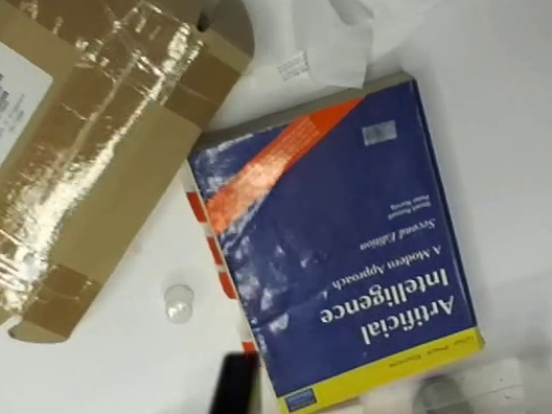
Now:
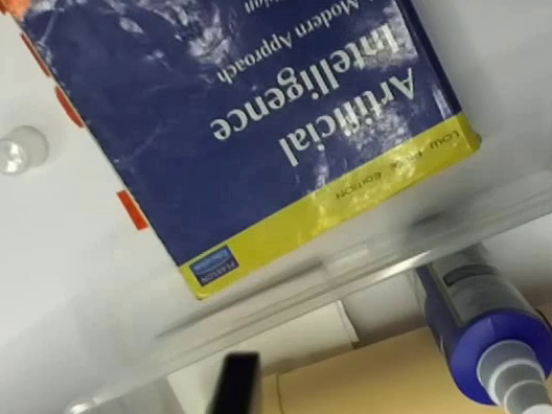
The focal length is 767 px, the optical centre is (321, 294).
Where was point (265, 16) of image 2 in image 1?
[370, 253]
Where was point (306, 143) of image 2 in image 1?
[378, 331]
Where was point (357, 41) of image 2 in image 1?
[423, 275]
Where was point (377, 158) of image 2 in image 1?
[420, 346]
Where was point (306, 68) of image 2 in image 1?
[389, 287]
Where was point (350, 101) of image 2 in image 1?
[411, 310]
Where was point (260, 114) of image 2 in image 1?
[353, 310]
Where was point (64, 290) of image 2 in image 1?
[179, 394]
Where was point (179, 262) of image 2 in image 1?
[279, 395]
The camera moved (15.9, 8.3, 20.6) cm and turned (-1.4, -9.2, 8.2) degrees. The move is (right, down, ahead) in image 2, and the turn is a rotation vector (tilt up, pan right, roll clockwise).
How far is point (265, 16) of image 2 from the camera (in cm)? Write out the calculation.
In image 1: (370, 253)
Lens distortion: small
Corrected for the turn = (370, 253) rotated by (1.4, 9.2, -8.2) degrees = (488, 217)
Disparity in x = 488 − 265 = 223 px
Pixels from centre = 488 − 321 = 167 px
Depth = (focal length × move right − pixels from centre × move ahead) ÷ disparity = (767 × 15.9 − 167 × 20.6) ÷ 223 = (12195.3 − 3440.2) ÷ 223 = 8755.1 ÷ 223 = 39.3 cm
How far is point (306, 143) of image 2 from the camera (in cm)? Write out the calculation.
In image 1: (378, 331)
Lens distortion: small
Corrected for the turn = (378, 331) rotated by (1.4, 9.2, -8.2) degrees = (507, 295)
Disparity in x = 507 − 306 = 201 px
Pixels from centre = 507 − 321 = 186 px
Depth = (focal length × move right − pixels from centre × move ahead) ÷ disparity = (767 × 15.9 − 186 × 20.6) ÷ 201 = (12195.3 − 3831.6) ÷ 201 = 8363.7 ÷ 201 = 41.6 cm
